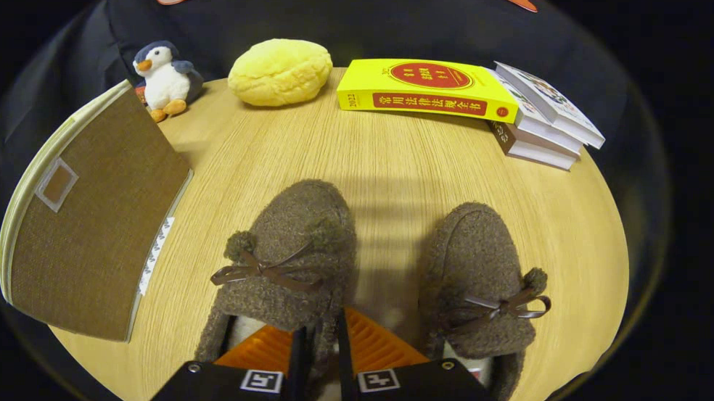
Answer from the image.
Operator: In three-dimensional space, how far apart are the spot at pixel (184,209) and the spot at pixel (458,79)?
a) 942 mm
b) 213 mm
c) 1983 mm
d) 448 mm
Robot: d)
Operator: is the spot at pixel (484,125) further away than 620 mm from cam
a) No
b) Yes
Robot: a)
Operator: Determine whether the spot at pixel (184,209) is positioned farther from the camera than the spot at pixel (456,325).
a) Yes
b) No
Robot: a)
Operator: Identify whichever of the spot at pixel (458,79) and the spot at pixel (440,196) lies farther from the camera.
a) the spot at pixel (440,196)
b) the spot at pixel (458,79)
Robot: b)
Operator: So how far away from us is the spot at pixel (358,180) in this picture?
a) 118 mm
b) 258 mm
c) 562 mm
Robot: b)
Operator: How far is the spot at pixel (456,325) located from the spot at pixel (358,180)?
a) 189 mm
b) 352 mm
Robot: a)
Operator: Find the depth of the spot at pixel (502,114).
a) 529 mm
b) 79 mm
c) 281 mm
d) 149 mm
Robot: c)
